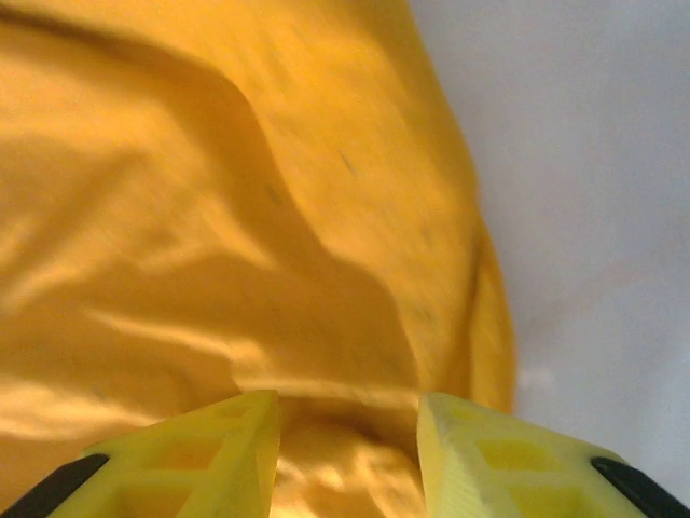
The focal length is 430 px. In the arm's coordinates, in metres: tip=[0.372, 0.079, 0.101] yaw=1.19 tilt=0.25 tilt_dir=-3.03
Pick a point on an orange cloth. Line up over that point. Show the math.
Orange cloth: at (238, 204)
Where the gripper would land: (372, 293)
Gap right in the picture ≈ -0.054 m
Gap up in the picture ≈ 0.035 m
Picture right, in the arm's axes = (cos(yaw), sin(yaw)) = (cos(1.19), sin(1.19)) = (0.372, 0.928)
Picture up, in the arm's axes = (-sin(yaw), cos(yaw)) = (-0.928, 0.372)
Move = gap right × picture right + gap up × picture up = -0.054 × (0.372, 0.928) + 0.035 × (-0.928, 0.372) = (-0.053, -0.037) m
Goal = tip + move = (0.372, 0.079) + (-0.053, -0.037) = (0.319, 0.042) m
Distance to move = √((-0.053)² + (-0.037)²) = 0.065 m
Already lined up (within 0.02 m)? 0.065 ≥ 0.02, so no
